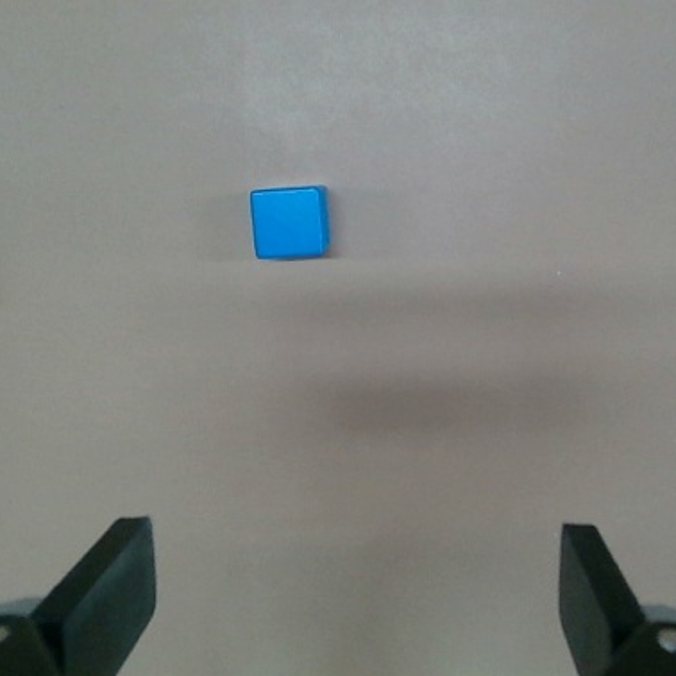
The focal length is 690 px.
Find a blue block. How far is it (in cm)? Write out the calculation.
Position in the image: (290, 215)
Opposite edges: (253, 222), (328, 222)
Span in pixels = 328 − 253 = 75 px
Physical span ≈ 5.4 cm
Distance = focal length × physical span / span in pixels = 690 × 5.4 / 75 = 49.7 cm
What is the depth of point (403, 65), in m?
0.526
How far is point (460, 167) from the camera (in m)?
0.539
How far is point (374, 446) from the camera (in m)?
0.580
